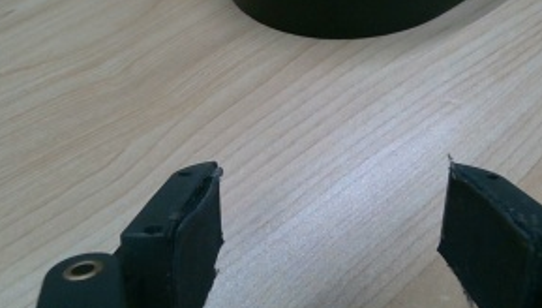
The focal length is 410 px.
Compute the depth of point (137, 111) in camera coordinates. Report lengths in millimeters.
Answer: 195 millimeters
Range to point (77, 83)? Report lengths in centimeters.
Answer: 21.3 centimeters
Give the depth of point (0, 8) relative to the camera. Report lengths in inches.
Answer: 10.4 inches
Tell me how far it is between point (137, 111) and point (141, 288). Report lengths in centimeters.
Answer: 13.7 centimeters
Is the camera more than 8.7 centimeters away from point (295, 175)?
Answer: yes
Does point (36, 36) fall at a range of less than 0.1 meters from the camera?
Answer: no
